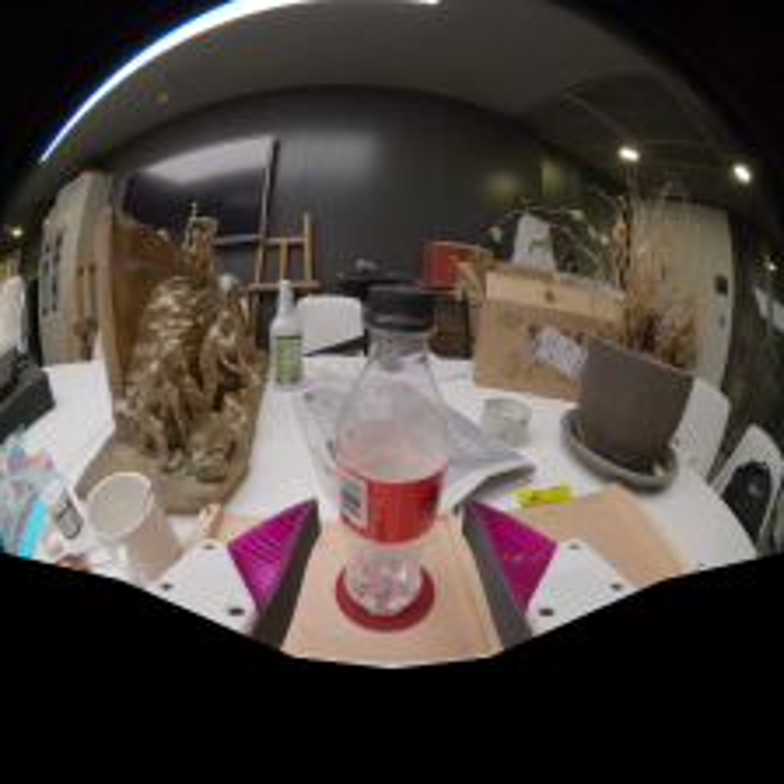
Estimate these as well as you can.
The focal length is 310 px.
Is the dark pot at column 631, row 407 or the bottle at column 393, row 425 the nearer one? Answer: the bottle
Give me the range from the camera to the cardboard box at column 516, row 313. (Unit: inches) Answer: approximately 24.7 inches
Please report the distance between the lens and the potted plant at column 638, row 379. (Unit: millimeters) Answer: approximately 321 millimeters
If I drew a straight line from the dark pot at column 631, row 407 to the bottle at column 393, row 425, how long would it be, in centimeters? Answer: approximately 39.7 centimeters
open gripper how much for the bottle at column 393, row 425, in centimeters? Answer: approximately 5.3 centimeters
